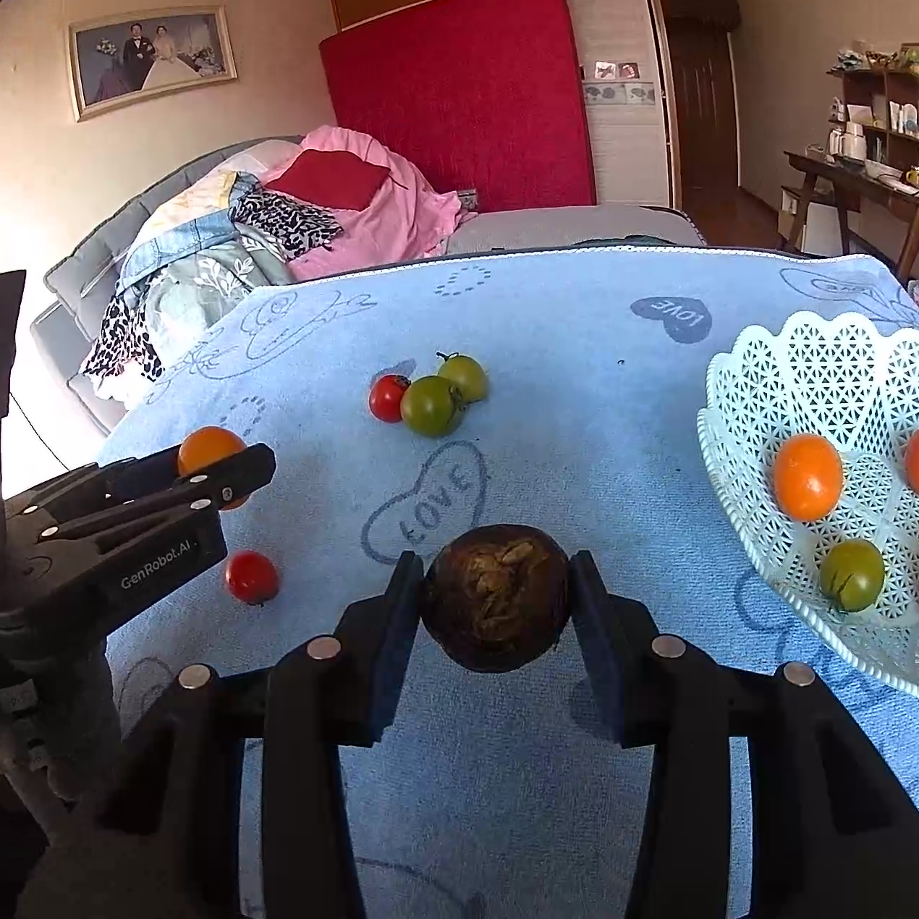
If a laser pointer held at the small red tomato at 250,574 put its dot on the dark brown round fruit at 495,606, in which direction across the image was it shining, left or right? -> right
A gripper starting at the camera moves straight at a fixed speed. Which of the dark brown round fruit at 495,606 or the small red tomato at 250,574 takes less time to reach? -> the dark brown round fruit
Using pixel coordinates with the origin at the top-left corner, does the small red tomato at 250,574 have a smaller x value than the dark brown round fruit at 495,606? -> yes
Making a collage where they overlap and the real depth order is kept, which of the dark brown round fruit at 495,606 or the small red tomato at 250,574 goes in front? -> the dark brown round fruit
